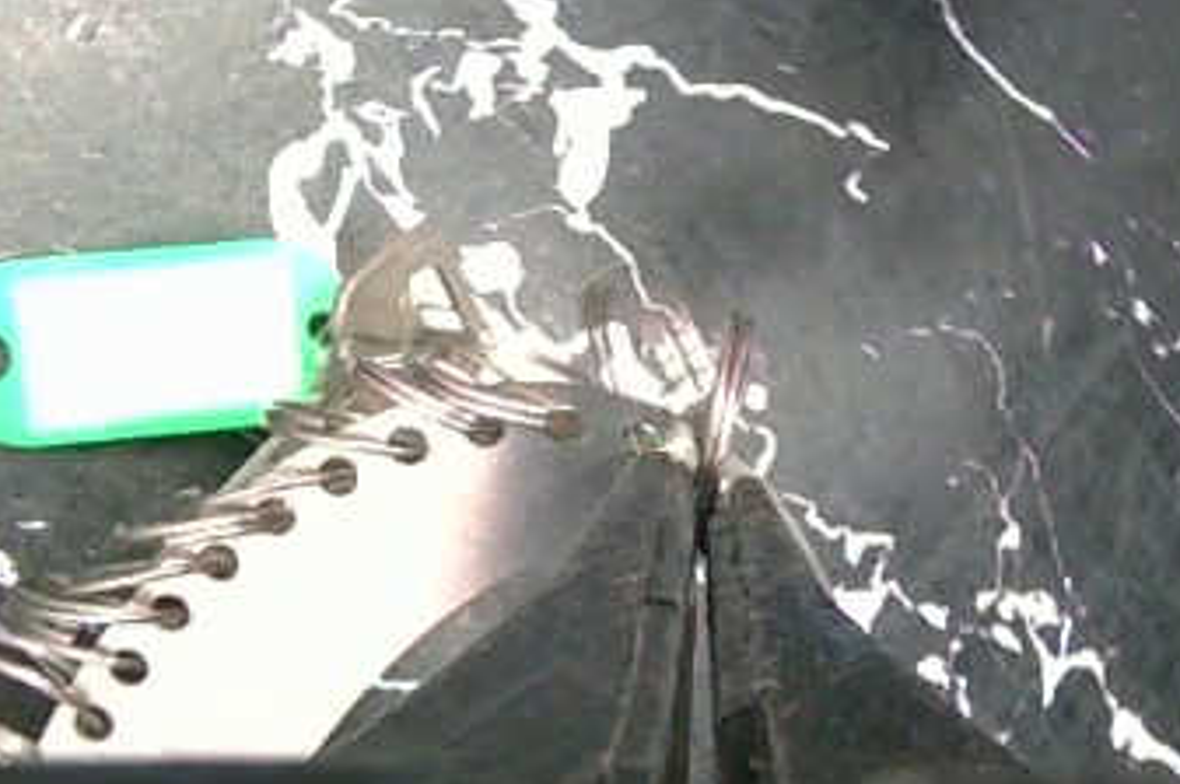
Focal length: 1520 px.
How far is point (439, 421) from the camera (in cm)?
18.9
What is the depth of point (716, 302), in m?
0.22
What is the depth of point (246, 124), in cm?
19.2
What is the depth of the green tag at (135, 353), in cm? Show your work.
Real size ≈ 2.2 cm
Edge pixels: (127, 253), (142, 435)
Size in the image = √((142 - 127)² + (435 - 253)²) = 183 px
Distance = focal length · real size / size in the image = 1520 · 2.2 / 183 = 18.3 cm
